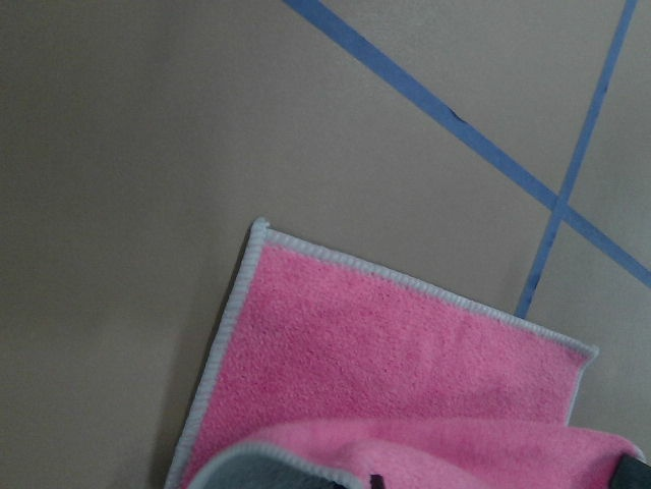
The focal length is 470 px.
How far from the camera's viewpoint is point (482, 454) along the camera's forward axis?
0.228 meters

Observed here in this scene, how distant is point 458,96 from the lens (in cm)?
23.3

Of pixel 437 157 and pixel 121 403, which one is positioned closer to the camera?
pixel 121 403

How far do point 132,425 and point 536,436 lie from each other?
0.193 m

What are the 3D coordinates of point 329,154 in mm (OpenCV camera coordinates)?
(2, -40, 204)

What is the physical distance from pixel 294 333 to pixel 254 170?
0.071 metres

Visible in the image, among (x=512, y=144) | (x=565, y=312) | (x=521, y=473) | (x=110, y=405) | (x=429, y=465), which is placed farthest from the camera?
(x=565, y=312)

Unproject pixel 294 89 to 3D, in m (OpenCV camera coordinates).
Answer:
(-0.013, -0.065, 0.194)

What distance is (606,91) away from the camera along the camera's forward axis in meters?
0.285

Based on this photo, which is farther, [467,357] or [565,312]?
[565,312]

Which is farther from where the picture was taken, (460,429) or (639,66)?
(639,66)

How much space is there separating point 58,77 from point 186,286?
3.29 inches

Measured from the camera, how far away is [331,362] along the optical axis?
213 millimetres

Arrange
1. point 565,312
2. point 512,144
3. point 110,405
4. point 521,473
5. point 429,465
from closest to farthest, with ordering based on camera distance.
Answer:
point 110,405 → point 429,465 → point 521,473 → point 512,144 → point 565,312

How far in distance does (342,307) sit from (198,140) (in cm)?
9.4

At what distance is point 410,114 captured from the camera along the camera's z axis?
0.221m

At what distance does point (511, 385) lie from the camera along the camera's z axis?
270 millimetres

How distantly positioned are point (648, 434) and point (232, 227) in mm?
353

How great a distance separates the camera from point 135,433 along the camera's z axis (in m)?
0.179

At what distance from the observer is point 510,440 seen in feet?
0.772

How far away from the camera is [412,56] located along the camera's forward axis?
21.8 centimetres

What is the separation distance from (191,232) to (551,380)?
0.233 meters

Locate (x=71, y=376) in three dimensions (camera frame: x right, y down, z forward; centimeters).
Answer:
(-9.0, 4.6, 16.7)
